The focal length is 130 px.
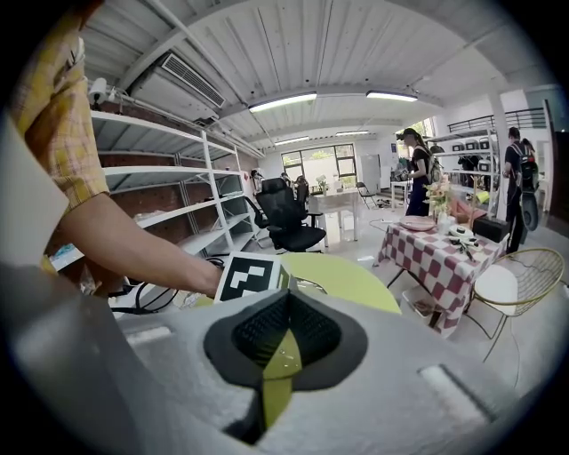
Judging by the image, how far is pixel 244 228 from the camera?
2.967 metres

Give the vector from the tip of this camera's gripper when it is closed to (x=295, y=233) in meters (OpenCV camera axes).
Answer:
(0.111, 0.059, 1.496)

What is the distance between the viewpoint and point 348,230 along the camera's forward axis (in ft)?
8.203

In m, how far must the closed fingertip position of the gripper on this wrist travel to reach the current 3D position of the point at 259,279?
0.030

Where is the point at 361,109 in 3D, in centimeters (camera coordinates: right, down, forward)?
(207.4, -318.4, 281.8)

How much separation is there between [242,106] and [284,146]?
276.8 centimetres

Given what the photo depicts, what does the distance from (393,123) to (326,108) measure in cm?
274.0

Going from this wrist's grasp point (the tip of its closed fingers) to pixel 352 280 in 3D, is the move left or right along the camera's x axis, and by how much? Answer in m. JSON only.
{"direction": "right", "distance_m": 0.211}

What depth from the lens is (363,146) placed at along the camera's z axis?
463.0 cm

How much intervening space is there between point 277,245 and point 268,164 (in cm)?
430.0

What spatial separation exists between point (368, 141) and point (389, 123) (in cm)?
125.9

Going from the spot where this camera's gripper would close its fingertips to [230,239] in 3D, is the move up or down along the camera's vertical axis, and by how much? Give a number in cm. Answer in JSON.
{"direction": "down", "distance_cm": 18.3}

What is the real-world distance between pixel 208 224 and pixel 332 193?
2214 millimetres

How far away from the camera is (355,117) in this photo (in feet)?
11.076

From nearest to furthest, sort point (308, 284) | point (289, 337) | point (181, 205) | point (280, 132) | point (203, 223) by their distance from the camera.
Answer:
point (289, 337) < point (308, 284) < point (181, 205) < point (203, 223) < point (280, 132)

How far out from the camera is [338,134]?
4.100 metres

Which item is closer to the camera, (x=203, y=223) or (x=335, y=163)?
(x=203, y=223)

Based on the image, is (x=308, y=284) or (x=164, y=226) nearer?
(x=308, y=284)

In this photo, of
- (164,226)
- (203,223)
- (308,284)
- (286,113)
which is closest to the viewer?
(308,284)

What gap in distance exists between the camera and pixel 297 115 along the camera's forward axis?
3.133 meters

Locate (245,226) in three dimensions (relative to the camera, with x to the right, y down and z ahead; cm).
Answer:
(-91.9, 5.1, 295.3)

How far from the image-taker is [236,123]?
2882 millimetres

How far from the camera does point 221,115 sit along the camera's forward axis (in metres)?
2.179

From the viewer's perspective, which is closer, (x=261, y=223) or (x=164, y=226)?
(x=164, y=226)

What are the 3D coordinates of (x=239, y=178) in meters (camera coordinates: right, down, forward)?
(-0.990, -0.958, 2.672)

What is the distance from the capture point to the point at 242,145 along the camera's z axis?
3.656 m

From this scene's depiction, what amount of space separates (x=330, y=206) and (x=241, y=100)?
7.879ft
